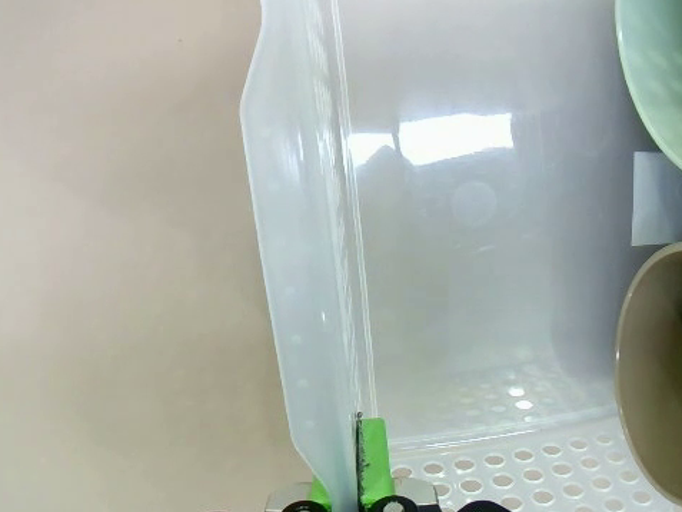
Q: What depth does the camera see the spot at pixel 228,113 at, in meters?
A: 0.186 m
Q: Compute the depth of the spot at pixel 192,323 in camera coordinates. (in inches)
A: 8.3 in
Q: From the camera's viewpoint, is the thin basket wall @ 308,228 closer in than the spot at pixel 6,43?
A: yes
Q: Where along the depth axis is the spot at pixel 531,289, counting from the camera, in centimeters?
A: 18.8 cm
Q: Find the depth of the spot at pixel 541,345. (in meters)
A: 0.193 m
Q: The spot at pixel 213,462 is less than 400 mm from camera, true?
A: yes
